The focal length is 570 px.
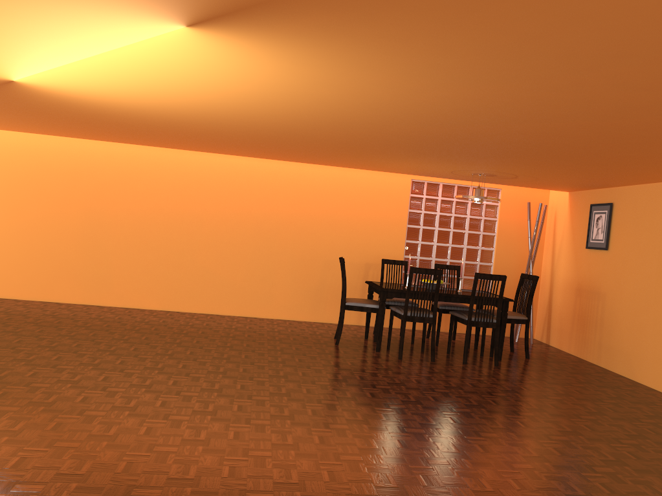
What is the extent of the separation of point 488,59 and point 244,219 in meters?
4.52

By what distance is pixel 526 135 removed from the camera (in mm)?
3406

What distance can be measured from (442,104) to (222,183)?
3860 mm

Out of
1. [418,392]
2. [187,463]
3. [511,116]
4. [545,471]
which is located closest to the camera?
[187,463]

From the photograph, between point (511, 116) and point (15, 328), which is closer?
point (511, 116)

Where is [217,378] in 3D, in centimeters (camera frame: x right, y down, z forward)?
(-75, 86, 378)

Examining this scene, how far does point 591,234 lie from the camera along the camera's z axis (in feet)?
19.0

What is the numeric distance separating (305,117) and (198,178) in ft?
9.97

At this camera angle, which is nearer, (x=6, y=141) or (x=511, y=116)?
(x=511, y=116)

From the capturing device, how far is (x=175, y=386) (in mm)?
3515

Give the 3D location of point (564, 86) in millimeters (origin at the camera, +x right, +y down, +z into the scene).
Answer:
(949, -657, 2330)

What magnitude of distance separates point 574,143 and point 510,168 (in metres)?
1.37

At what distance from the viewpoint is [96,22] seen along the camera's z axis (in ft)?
6.86

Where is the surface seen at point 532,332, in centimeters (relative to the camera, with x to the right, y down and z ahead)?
(225, 94, 640)

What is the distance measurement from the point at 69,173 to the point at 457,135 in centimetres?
435

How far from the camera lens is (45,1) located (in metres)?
1.93

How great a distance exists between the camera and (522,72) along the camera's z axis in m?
2.19

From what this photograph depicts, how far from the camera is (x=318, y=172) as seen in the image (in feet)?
21.0

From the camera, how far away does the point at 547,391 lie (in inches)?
168

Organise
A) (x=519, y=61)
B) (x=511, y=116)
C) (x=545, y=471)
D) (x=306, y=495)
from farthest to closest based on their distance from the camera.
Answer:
1. (x=511, y=116)
2. (x=545, y=471)
3. (x=306, y=495)
4. (x=519, y=61)

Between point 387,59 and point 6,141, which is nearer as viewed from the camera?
point 387,59

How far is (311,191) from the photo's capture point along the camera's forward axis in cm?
640

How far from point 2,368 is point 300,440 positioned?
2.02 m
